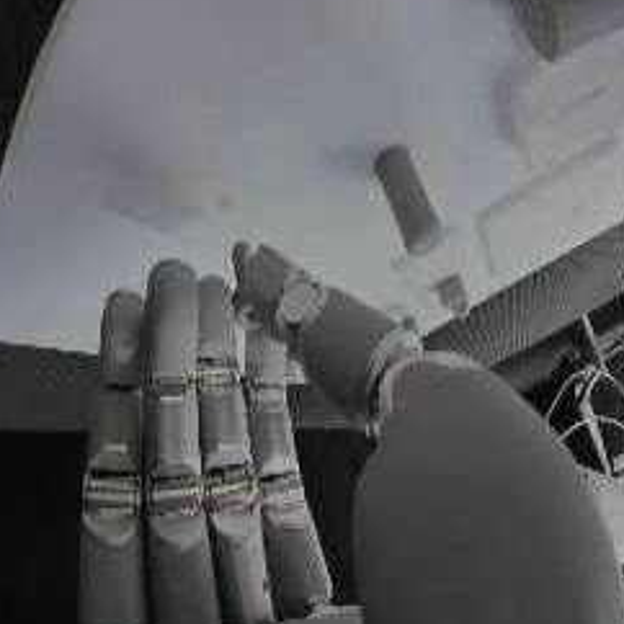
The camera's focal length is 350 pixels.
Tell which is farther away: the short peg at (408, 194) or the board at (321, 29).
short peg
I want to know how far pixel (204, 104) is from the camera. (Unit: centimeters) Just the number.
11.2
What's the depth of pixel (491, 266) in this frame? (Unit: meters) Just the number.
0.290
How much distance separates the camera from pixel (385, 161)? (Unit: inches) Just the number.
5.8
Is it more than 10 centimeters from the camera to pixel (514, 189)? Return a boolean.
True
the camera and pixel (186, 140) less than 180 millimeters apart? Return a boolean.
True
